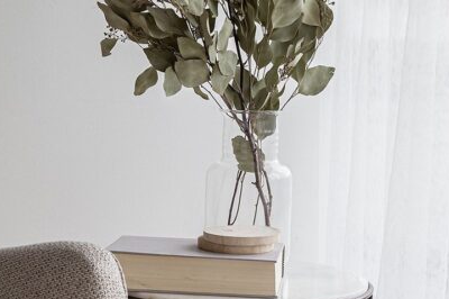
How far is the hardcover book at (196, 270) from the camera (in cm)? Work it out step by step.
Opposite edges: (109, 250), (283, 259)
Physical span ≈ 24.4 cm
Apparent span = sqrt((283 - 109)^2 + (259 - 250)^2) = 174 px
Focal length ≈ 1720 px
Depth = focal length * physical span / apparent span = 1720 * 24.4 / 174 = 241.2 cm
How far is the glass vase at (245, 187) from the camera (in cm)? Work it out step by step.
Opposite edges: (225, 117), (286, 261)
Physical span ≈ 22.6 cm
Apparent span = sqrt((286 - 225)^2 + (261 - 117)^2) = 156 px
Depth = focal length * physical span / apparent span = 1720 * 22.6 / 156 = 249.2 cm
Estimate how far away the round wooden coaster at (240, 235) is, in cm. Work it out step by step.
Opposite edges: (201, 235), (279, 235)
Physical span ≈ 11.2 cm
Apparent span = 279 - 201 = 78 px
Depth = focal length * physical span / apparent span = 1720 * 11.2 / 78 = 247.0 cm
